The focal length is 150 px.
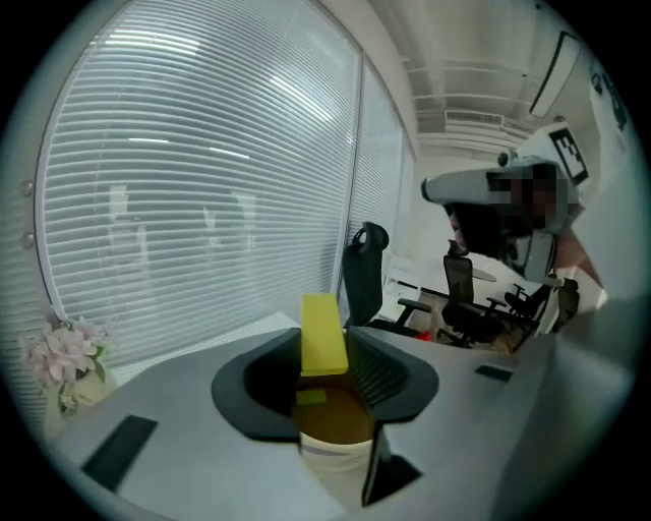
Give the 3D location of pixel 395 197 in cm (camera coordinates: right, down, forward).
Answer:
(78.1, -67.0, 155.0)

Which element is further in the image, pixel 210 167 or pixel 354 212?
pixel 354 212

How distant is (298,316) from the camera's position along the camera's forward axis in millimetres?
712

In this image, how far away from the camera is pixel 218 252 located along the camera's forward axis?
1.216 feet

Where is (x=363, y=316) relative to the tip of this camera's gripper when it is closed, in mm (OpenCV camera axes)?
(221, 294, 745)

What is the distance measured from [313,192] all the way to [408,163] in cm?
210.3

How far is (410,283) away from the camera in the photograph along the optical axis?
1.56 metres

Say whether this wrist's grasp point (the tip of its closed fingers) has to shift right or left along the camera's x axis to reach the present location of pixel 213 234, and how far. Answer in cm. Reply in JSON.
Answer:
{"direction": "left", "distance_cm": 30.2}

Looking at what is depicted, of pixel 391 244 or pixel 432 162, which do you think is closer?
pixel 391 244

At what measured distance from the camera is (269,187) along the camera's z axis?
445mm

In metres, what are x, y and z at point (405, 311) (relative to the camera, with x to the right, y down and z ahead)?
(0.586, 0.392, 1.007)

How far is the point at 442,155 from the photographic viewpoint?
7.357 ft

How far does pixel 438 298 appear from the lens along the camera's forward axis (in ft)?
8.38

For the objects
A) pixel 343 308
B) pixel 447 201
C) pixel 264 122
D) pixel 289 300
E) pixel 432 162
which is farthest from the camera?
pixel 432 162

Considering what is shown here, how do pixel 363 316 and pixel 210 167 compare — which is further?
pixel 363 316

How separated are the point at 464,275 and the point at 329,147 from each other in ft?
5.85

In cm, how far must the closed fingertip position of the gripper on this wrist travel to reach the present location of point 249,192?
44.2

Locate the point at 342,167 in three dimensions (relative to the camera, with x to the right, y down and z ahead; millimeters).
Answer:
(88, -458, 703)

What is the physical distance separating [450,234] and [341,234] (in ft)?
9.06

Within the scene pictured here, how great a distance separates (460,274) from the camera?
1.32m

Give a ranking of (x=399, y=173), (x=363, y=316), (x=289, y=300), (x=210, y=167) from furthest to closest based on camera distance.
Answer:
(x=399, y=173) > (x=363, y=316) > (x=289, y=300) > (x=210, y=167)

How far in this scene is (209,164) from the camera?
291 millimetres

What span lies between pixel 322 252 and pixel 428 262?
2768 millimetres

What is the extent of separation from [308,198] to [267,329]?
1.688ft

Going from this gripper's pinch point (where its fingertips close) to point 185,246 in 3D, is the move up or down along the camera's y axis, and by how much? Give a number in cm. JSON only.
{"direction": "up", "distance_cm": 8.1}

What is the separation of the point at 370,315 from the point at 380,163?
114.6 centimetres

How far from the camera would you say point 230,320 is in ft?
1.42
